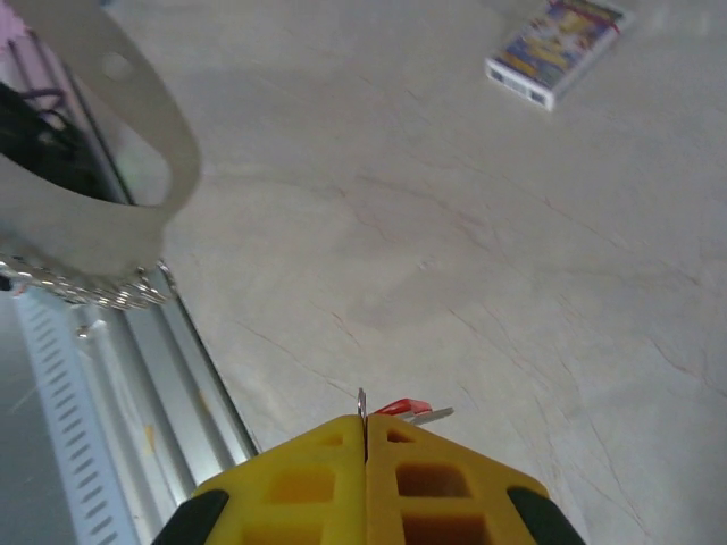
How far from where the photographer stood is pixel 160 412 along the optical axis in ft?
1.050

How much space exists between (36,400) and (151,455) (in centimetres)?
12.1

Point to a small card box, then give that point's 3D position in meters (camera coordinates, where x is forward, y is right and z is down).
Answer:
(554,50), at (0.324, 0.144, -0.164)

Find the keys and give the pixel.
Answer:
[416,410]

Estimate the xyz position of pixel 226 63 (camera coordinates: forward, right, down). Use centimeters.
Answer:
(43.9, -13.0, -20.9)

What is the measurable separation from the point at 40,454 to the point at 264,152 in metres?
0.292

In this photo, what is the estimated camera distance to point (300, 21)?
0.434 m

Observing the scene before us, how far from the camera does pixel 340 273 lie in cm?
32.4

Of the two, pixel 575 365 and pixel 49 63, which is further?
pixel 49 63

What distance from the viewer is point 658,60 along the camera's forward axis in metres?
0.321

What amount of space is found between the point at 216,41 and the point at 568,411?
1.514 feet

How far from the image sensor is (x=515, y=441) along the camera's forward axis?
0.841 feet

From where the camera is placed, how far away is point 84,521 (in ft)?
0.998

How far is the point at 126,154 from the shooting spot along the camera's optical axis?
1.402 ft

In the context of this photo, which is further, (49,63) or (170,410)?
(49,63)

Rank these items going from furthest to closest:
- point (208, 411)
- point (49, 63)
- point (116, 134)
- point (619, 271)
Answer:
point (49, 63)
point (116, 134)
point (208, 411)
point (619, 271)

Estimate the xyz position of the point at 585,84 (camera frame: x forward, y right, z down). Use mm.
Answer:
(328, 169, -141)

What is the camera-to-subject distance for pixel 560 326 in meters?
0.273

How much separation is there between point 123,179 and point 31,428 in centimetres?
22.3
